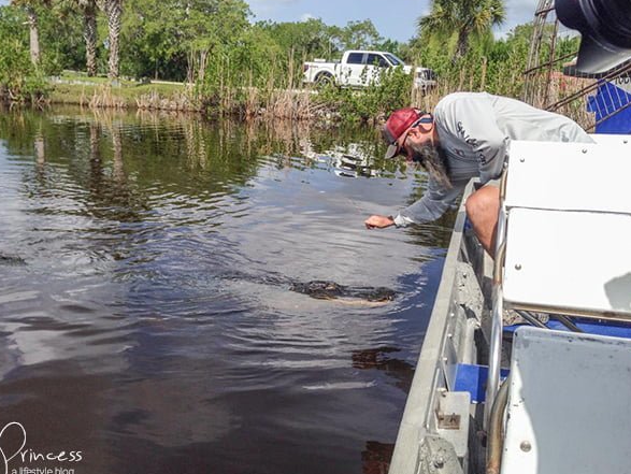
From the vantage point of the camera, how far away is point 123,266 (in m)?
5.94

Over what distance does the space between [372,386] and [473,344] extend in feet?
2.57

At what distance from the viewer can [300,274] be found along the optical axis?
610 centimetres

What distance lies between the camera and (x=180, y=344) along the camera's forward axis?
14.1ft

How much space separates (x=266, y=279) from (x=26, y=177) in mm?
6576

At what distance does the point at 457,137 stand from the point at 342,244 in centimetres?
381

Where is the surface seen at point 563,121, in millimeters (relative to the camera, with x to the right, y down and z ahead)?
(1451, -672, 3553)

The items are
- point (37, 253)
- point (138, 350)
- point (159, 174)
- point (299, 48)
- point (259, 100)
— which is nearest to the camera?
point (138, 350)

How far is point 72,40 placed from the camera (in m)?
50.1

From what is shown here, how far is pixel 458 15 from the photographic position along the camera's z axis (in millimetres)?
29365

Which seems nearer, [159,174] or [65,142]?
[159,174]

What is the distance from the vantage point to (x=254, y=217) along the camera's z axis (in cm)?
853

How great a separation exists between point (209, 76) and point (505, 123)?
22614 millimetres

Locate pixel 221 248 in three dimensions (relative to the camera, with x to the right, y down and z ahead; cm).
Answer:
(-105, 13, 684)

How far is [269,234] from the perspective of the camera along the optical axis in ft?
25.1

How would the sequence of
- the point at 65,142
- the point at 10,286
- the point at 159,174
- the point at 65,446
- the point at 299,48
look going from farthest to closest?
1. the point at 299,48
2. the point at 65,142
3. the point at 159,174
4. the point at 10,286
5. the point at 65,446

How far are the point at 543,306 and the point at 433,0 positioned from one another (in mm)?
30163

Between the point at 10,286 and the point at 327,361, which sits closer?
the point at 327,361

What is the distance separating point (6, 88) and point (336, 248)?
82.9ft

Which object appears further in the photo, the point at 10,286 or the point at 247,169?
the point at 247,169

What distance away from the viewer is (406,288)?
581cm

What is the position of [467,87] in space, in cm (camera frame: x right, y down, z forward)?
(479, -472, 1924)

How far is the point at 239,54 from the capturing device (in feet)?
78.5
